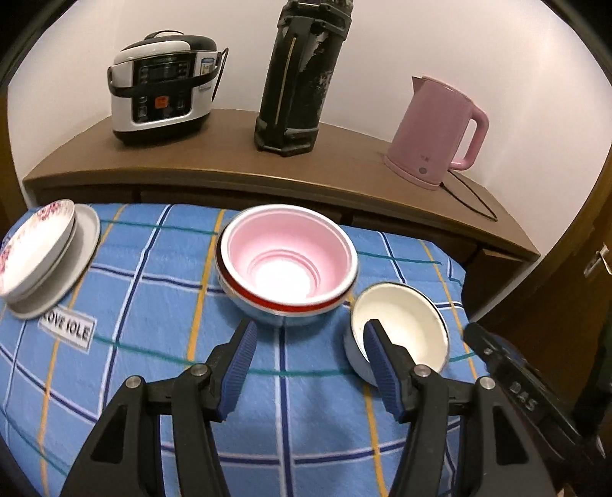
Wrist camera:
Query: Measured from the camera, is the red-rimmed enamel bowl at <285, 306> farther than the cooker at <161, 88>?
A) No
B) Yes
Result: A
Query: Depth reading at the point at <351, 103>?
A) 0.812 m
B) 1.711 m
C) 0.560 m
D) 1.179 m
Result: C
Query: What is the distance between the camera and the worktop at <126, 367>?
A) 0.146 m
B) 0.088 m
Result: A
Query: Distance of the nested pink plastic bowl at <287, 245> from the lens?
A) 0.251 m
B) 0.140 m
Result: A
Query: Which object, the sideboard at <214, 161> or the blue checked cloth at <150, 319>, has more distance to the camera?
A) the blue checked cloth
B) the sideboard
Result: B
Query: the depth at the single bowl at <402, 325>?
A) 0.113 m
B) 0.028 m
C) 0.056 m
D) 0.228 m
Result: D
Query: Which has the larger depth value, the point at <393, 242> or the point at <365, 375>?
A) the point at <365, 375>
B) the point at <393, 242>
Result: B
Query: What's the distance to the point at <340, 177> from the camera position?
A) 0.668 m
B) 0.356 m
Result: B
